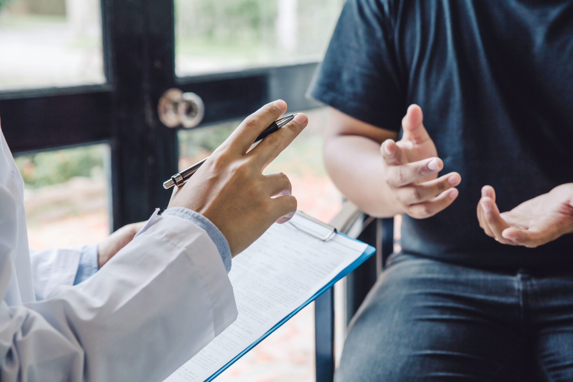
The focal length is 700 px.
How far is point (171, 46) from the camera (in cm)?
109.4
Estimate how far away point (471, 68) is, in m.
0.923
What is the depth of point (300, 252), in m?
0.781
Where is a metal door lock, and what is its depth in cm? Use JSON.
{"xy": [180, 109], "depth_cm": 110.5}
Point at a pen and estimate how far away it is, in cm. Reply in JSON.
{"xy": [195, 167], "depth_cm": 65.4}
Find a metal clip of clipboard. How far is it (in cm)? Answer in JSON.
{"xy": [311, 232], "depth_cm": 80.1}
